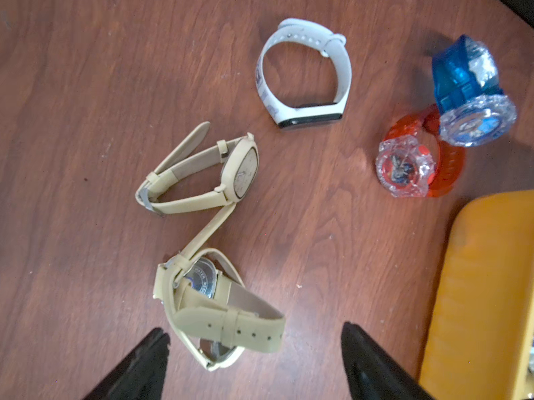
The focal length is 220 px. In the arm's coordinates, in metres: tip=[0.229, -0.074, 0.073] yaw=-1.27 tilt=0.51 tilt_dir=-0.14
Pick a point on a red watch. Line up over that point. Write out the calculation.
Red watch: at (406, 166)
Going straight down, the gripper lands at: (255, 320)
Error right in the picture ≈ 0.110 m
Error up in the picture ≈ 0.073 m
Picture right, in the arm's axes = (cos(yaw), sin(yaw)) = (cos(-1.27), sin(-1.27)) = (0.296, -0.955)
Picture up, in the arm's axes = (-sin(yaw), cos(yaw)) = (0.955, 0.296)
Move = error right × picture right + error up × picture up = 0.110 × (0.296, -0.955) + 0.073 × (0.955, 0.296) = (0.102, -0.083) m
New position = tip + move = (0.229, -0.074) + (0.102, -0.083) = (0.331, -0.157) m
Distance to move = √(0.102² + (-0.083)²) = 0.132 m
Lined up to begin with (within 0.02 m)? 0.132 ≥ 0.02, so no
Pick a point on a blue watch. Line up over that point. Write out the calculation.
Blue watch: at (472, 103)
Going straight down, the gripper lands at: (255, 320)
Error right in the picture ≈ 0.141 m
Error up in the picture ≈ 0.108 m
Picture right, in the arm's axes = (cos(yaw), sin(yaw)) = (cos(-1.27), sin(-1.27)) = (0.296, -0.955)
Picture up, in the arm's axes = (-sin(yaw), cos(yaw)) = (0.955, 0.296)
Move = error right × picture right + error up × picture up = 0.141 × (0.296, -0.955) + 0.108 × (0.955, 0.296) = (0.145, -0.103) m
New position = tip + move = (0.229, -0.074) + (0.145, -0.103) = (0.374, -0.177) m
Distance to move = √(0.145² + (-0.103)²) = 0.178 m
Lined up to begin with (within 0.02 m)? 0.178 ≥ 0.02, so no
